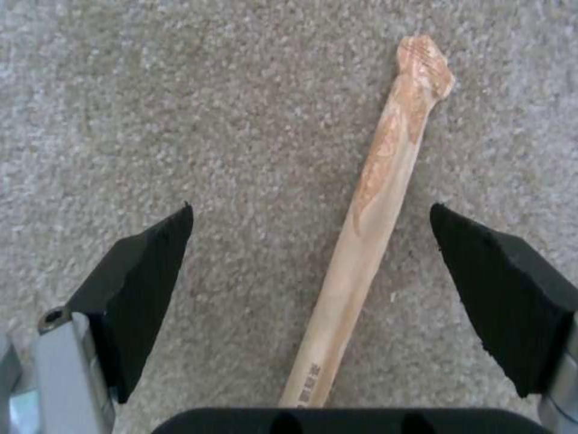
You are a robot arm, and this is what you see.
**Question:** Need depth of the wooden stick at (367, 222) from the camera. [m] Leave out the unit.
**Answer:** 0.114

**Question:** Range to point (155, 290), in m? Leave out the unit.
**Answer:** 0.094

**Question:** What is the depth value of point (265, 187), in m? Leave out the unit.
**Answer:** 0.130

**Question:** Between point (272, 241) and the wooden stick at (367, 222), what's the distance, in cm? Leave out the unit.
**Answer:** 4.2

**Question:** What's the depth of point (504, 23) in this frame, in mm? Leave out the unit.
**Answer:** 125

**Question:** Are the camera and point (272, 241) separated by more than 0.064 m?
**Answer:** Yes.

